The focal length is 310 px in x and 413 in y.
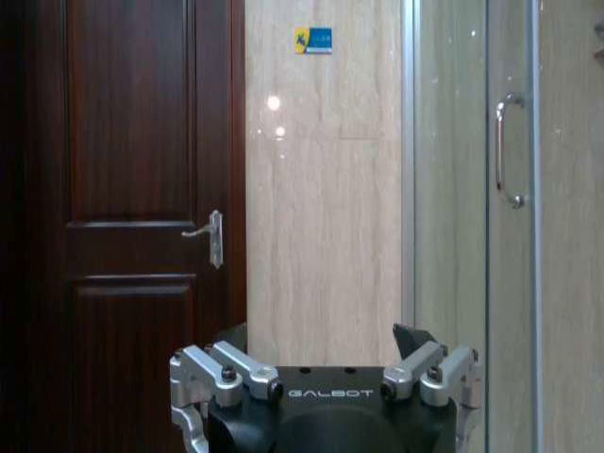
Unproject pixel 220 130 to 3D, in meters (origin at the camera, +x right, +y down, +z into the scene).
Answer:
(-0.303, -0.260, 1.067)

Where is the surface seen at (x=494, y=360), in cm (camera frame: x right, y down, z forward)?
(38.0, 20.1, 62.2)

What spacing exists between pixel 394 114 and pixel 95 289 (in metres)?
1.100

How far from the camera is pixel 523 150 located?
0.564 meters

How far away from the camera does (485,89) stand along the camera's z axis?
2.055 feet

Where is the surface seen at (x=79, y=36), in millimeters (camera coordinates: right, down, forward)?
(-779, -496, 1038)

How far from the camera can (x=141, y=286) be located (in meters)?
1.044

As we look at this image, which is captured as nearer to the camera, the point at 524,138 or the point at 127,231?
the point at 524,138

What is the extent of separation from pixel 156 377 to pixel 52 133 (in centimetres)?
71.3

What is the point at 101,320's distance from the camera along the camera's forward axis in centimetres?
103.2

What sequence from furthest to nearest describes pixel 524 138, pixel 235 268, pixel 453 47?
1. pixel 235 268
2. pixel 453 47
3. pixel 524 138

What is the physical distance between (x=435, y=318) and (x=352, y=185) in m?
0.395

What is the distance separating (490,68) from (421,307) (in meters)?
0.561

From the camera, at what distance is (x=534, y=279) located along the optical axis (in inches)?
21.47

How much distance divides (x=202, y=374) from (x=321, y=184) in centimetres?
87.9

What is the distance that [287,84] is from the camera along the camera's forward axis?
0.992m

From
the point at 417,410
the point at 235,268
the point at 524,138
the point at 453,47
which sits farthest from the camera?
the point at 235,268

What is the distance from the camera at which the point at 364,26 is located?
3.320ft

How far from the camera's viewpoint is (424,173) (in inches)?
38.31

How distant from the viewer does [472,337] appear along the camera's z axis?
686 millimetres

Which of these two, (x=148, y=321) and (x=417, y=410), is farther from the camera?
(x=148, y=321)

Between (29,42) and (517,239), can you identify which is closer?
(517,239)

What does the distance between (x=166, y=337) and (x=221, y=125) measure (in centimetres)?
58.1
